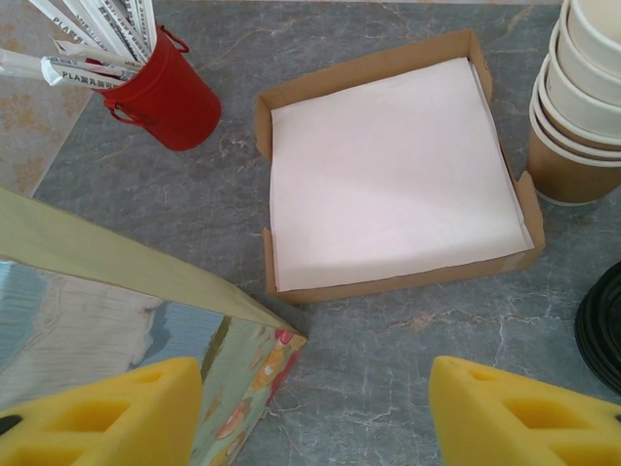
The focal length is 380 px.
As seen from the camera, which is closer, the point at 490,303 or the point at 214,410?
the point at 214,410

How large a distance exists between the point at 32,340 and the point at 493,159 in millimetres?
322

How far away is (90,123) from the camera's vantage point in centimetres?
54.8

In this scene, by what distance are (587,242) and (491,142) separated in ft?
0.36

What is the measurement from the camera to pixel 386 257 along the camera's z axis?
0.31 m

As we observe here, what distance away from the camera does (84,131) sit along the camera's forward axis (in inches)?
21.49

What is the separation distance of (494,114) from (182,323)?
0.33m

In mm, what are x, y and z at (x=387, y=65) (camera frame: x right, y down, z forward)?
(73, -158, 358)

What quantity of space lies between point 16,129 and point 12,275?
59.0 centimetres

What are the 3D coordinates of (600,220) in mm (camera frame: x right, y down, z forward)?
(230, -10, 298)

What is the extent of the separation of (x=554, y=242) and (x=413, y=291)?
11.8 cm

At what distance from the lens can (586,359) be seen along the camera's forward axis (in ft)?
0.83

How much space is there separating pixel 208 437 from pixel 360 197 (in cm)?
21.8

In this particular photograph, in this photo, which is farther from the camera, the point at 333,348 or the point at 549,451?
the point at 333,348

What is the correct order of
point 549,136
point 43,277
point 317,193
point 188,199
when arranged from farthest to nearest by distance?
point 188,199
point 317,193
point 549,136
point 43,277

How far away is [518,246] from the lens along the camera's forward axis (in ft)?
0.94

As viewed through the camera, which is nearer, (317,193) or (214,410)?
(214,410)

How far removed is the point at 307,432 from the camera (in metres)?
0.31

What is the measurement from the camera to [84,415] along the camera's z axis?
2.80 inches

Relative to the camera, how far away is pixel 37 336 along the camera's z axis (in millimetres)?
131

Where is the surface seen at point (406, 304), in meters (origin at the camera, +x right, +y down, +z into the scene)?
(0.082, 0.060, 0.324)

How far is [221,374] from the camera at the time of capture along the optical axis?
0.23 m

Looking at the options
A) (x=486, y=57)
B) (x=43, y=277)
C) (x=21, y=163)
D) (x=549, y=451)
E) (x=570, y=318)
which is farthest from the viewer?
(x=21, y=163)
